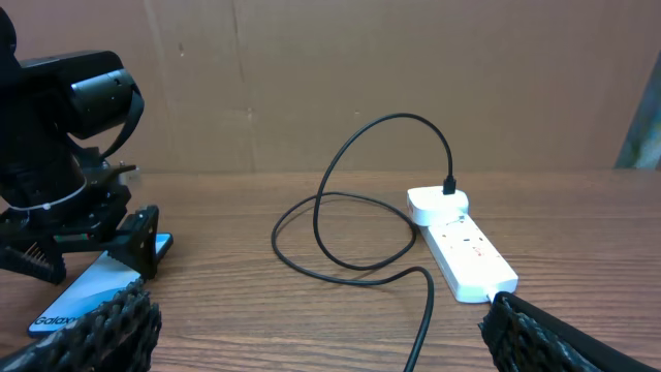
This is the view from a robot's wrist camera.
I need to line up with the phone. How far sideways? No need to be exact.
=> The left-right offset of the phone with respect to the end effector is 25 cm to the left.
